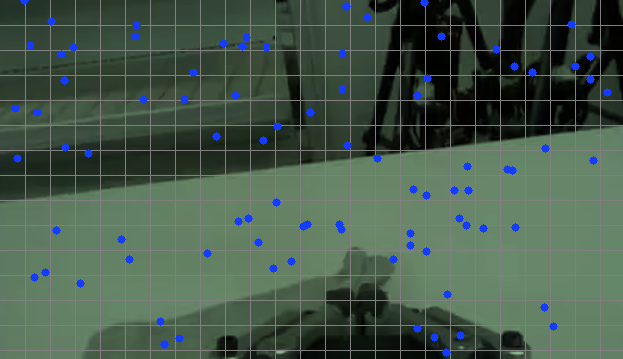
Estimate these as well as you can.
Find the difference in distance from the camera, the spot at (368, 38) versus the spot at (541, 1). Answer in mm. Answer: 322 millimeters
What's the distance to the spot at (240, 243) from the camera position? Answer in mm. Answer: 278 millimeters
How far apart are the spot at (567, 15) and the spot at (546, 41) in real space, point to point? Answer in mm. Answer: 57 millimeters
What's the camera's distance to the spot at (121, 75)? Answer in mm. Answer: 941 millimeters
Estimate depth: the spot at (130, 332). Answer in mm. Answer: 224 millimeters
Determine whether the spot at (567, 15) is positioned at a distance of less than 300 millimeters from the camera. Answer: no
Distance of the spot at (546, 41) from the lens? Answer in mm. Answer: 798 millimeters
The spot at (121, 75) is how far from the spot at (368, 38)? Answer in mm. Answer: 586 millimeters
